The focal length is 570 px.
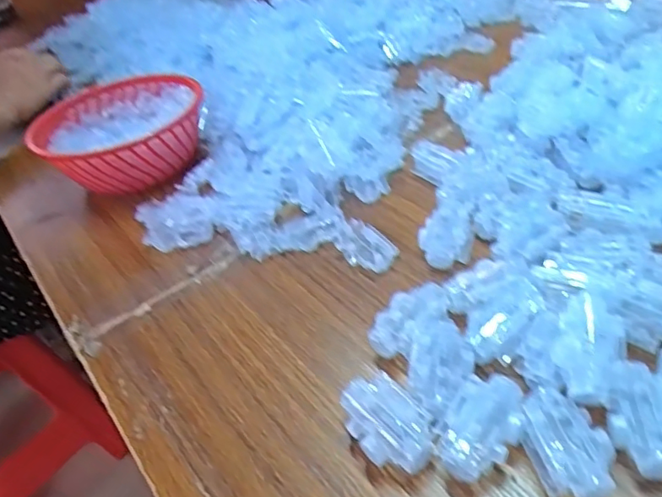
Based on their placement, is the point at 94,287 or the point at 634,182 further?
the point at 94,287

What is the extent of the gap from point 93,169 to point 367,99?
0.324 meters

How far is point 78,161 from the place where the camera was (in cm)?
63.6

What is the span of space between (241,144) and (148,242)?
163 millimetres

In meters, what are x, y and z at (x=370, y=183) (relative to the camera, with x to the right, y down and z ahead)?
(0.042, -0.068, 0.603)

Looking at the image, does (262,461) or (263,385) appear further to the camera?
(263,385)

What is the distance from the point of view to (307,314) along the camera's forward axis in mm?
500

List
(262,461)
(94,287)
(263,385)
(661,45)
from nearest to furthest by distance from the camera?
(262,461) < (263,385) < (94,287) < (661,45)

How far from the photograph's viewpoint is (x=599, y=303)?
0.382 m

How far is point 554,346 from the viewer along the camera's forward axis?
0.370m

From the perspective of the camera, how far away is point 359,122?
657 millimetres

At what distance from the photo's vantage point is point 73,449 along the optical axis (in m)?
1.139

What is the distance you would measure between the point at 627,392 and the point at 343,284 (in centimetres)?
25.1

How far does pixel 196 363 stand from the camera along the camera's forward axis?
1.562 feet

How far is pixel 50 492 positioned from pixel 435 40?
1.054 meters

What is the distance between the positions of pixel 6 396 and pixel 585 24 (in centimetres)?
134.1

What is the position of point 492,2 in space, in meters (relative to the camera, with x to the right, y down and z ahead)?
(0.256, -0.389, 0.894)

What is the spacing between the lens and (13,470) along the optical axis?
1078 mm

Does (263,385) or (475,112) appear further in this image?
(475,112)

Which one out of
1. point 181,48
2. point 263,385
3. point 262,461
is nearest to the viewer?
point 262,461

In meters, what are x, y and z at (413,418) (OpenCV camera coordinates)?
(0.054, 0.112, 0.374)

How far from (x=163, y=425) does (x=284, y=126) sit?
1.189ft

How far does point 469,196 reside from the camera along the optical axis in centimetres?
53.9
